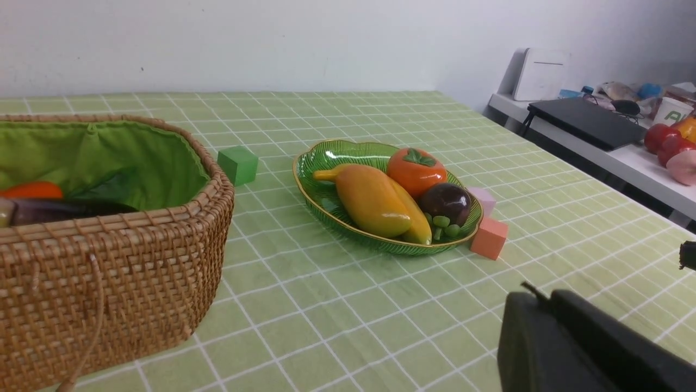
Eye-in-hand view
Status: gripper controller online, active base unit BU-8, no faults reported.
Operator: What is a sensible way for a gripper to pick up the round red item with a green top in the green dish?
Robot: Gently, around its sides
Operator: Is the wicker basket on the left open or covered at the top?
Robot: The wicker basket is open at the top.
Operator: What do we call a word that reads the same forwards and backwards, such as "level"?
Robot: It is called a palindrome.
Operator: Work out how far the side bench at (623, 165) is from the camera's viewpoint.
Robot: Around 108.7 centimetres
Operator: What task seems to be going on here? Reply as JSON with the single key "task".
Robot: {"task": "moving produce between a basket and a dish"}
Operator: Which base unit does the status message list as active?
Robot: The active base unit is BU-8.
